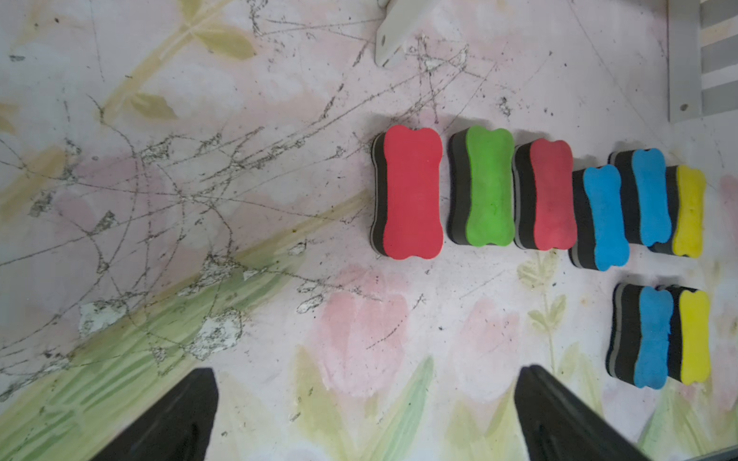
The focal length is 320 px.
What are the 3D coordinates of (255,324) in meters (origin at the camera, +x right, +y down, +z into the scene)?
(-0.061, 0.047, 0.175)

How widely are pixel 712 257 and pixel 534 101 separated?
249mm

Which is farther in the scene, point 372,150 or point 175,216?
point 372,150

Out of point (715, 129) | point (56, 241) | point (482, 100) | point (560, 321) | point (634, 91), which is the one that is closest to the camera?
point (56, 241)

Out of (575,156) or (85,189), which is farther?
(575,156)

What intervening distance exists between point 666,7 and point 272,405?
447 mm

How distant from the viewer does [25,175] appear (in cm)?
14.0

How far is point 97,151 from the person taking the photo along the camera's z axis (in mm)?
148

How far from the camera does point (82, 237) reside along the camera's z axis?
0.148 metres

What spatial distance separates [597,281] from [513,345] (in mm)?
94

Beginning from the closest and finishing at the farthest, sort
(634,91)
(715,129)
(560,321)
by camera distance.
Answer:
(560,321)
(634,91)
(715,129)

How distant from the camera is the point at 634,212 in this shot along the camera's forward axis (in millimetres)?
250

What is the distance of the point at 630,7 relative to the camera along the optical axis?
267 mm

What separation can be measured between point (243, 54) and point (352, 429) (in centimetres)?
20.9

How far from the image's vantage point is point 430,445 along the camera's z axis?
21.3 centimetres

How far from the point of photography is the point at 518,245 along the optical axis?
0.230 metres

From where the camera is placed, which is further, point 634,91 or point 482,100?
point 634,91

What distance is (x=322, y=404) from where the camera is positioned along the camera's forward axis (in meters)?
0.189

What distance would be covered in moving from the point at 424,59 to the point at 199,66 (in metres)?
0.136

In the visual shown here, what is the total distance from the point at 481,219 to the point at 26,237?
230 millimetres

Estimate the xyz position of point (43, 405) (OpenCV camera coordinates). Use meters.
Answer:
(-0.145, 0.073, 0.146)

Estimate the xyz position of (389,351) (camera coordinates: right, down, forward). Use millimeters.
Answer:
(12, 69, 202)

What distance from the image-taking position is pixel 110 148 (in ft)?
0.490
